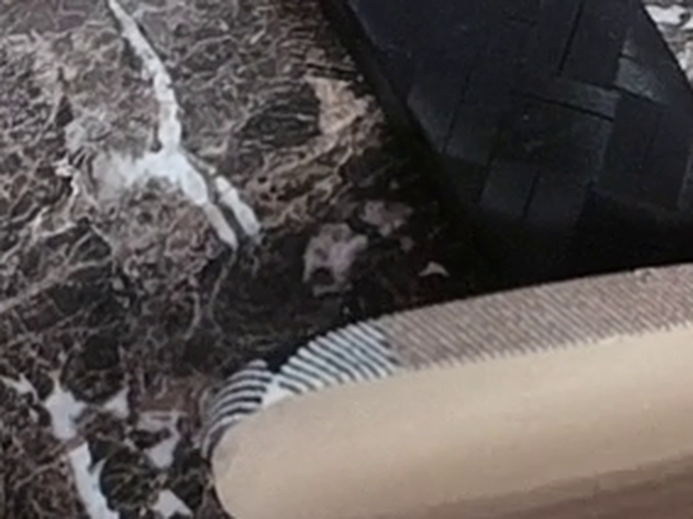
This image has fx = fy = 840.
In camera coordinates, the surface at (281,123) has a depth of 7.5 in.
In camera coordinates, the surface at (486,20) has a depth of 6.4 in.
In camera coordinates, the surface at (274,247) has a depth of 7.2 in.
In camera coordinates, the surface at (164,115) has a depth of 7.4 in.
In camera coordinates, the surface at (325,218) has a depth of 7.3 in.
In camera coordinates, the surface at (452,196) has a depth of 6.4 in.
